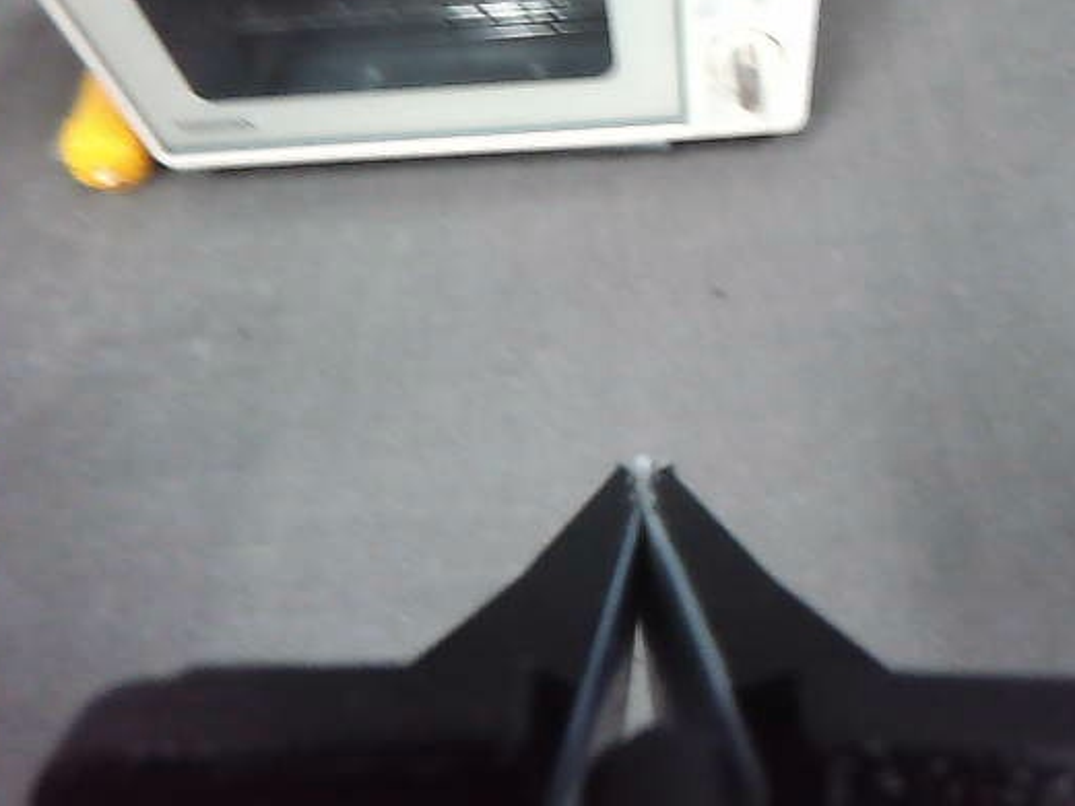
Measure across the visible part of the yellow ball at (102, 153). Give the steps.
Actual size ≈ 5.4 cm
Opposite edges: (70, 107), (126, 188)
Size in pixels = √((126 − 70)² + (188 − 107)²) = 98 px
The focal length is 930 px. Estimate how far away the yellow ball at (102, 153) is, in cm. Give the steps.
Depth = focal length × actual size ÷ size in pixels = 930 × 5.4 ÷ 98 = 51.2 cm
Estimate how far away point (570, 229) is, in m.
0.512
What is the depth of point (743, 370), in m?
0.458
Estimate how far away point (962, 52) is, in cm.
57.2
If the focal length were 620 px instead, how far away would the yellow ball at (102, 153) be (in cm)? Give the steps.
Depth = focal length × actual size ÷ size in pixels = 620 × 5.4 ÷ 98 = 34.2 cm
